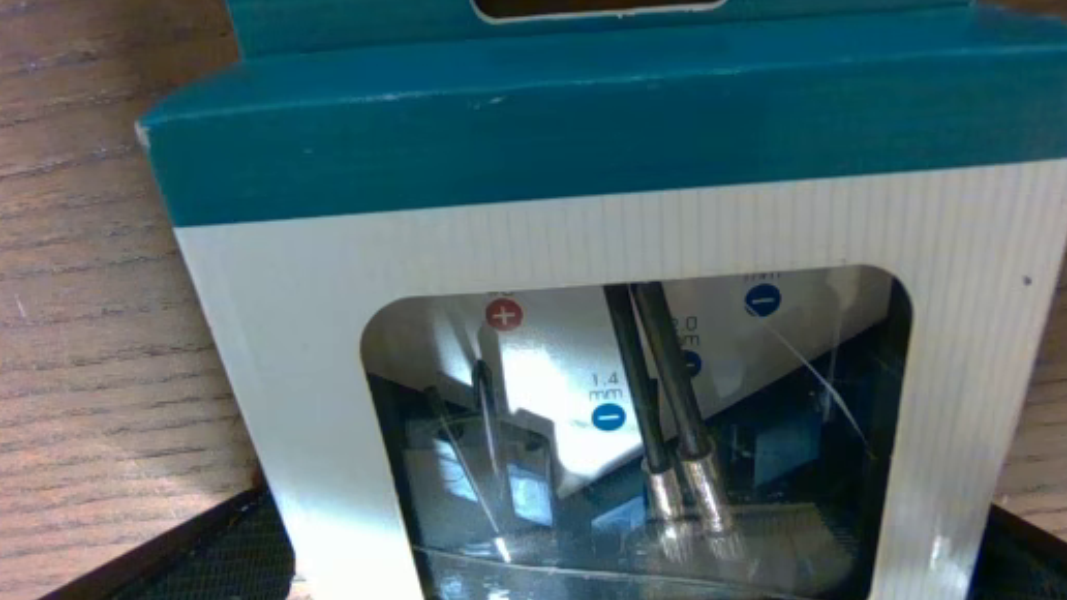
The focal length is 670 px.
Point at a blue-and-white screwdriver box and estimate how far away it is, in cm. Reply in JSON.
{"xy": [797, 147], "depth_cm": 5.3}
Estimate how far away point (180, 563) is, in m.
0.073
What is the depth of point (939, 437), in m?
0.065
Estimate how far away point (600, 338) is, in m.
0.073
